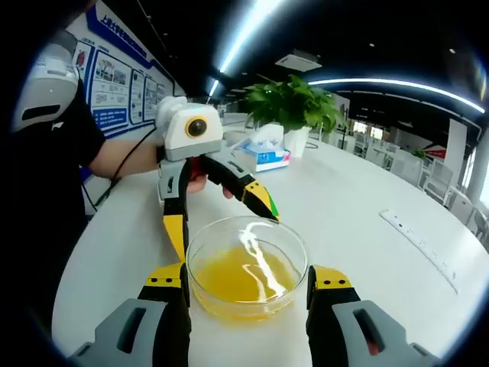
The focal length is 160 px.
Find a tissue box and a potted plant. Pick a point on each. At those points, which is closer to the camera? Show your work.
Tissue box: pixel (260, 160), depth ≈ 40.5 cm
Potted plant: pixel (296, 105), depth ≈ 45.9 cm
Compare the depths: 40.5 < 45.9
Answer: tissue box
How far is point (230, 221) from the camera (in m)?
0.154
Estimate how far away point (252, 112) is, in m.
0.521
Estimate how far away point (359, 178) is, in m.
0.470
